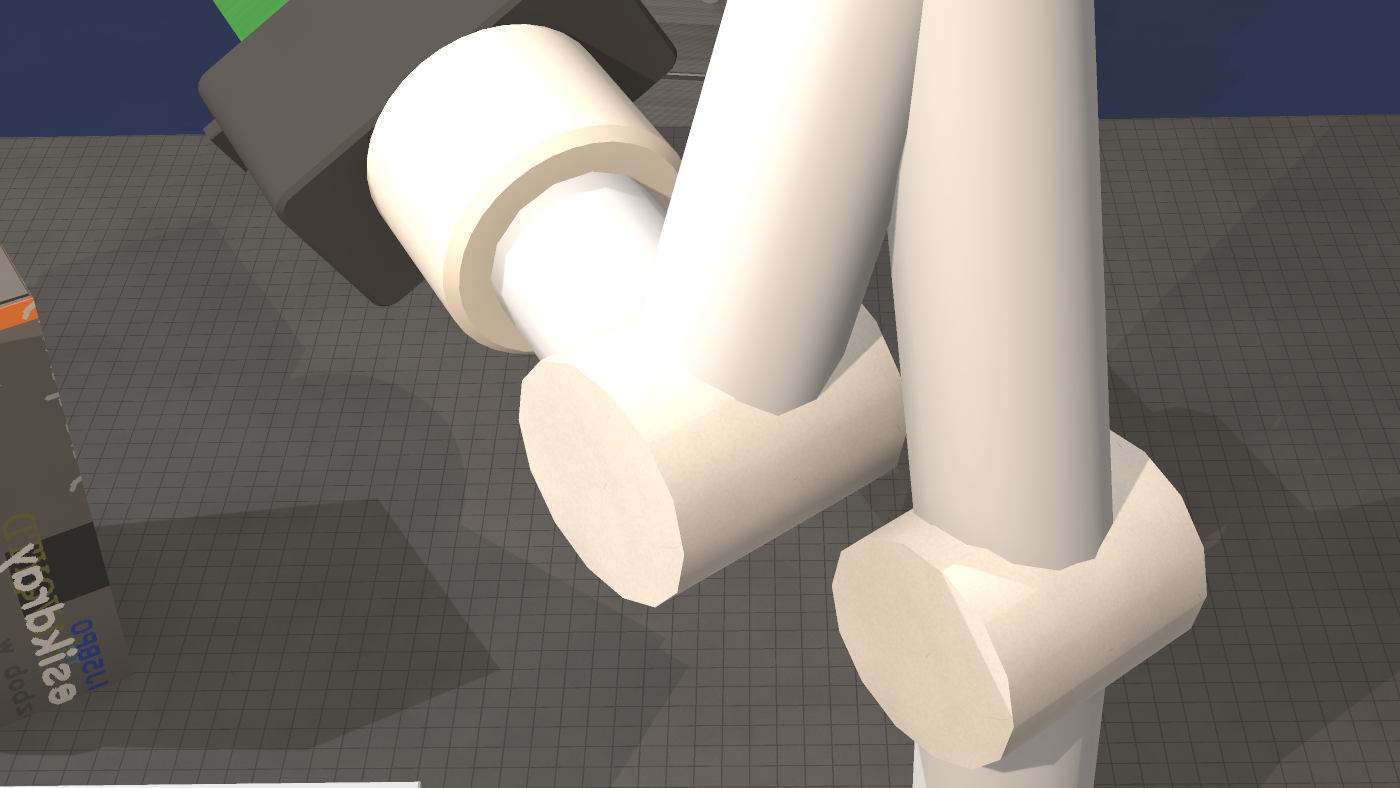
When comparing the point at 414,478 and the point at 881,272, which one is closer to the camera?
the point at 414,478

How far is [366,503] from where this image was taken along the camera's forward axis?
31.65 inches

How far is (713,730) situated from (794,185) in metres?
0.307

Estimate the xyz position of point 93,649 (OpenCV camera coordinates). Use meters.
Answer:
(-0.202, 0.085, 0.720)

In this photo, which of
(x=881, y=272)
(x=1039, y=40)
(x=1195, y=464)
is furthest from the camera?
(x=881, y=272)

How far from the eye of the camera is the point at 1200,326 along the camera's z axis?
0.876 meters

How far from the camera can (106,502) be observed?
809 millimetres

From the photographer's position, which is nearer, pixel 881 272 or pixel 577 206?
pixel 577 206

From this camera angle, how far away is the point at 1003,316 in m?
0.457

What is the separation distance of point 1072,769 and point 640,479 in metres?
0.145

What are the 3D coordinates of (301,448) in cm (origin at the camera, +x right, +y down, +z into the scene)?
(-15.3, 2.1, 83.1)

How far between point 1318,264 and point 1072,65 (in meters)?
0.508

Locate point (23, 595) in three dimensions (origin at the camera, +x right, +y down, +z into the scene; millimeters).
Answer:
(-217, 65, 694)

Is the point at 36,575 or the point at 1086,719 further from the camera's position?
the point at 36,575

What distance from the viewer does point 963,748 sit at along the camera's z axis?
508 mm

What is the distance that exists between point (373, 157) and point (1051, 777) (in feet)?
0.756

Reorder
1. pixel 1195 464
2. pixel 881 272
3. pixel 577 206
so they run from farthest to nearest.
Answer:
1. pixel 881 272
2. pixel 1195 464
3. pixel 577 206

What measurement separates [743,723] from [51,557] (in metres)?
0.229

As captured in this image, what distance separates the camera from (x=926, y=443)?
0.485 metres

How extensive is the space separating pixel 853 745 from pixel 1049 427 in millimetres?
254

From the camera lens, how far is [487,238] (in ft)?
1.722

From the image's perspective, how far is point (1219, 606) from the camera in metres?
0.747

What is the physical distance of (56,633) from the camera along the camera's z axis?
70.9 cm
